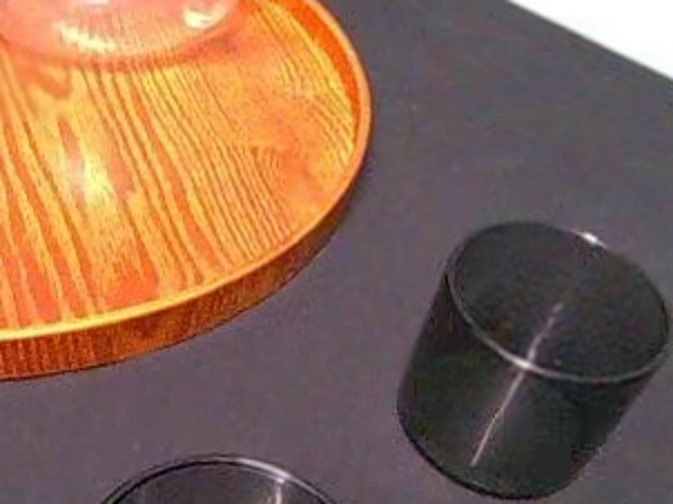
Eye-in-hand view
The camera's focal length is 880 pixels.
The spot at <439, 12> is 0 inches above the work surface.
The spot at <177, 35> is 1 inch above the work surface.
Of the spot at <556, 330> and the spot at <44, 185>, the spot at <44, 185> is lower.
